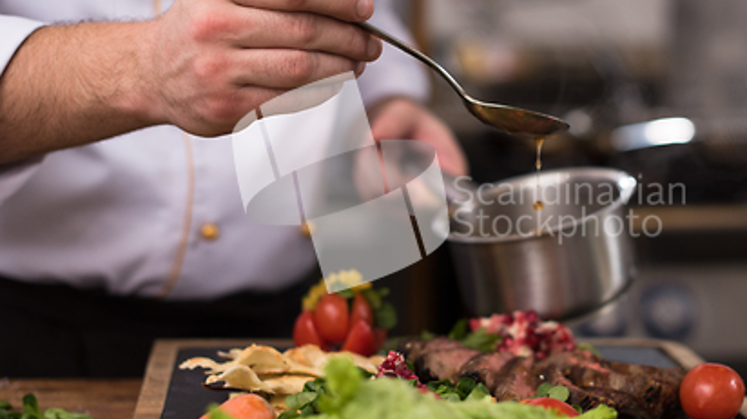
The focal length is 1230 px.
The depth of the metal spoon @ x=474, y=106 is 67.3 cm.
Relative to the camera, the wooden cutting board sits at a depth of 70.7 cm.
The estimated distance from the sliced steak @ x=619, y=383 to the metal spoon @ x=474, y=106 is 17.9 cm.
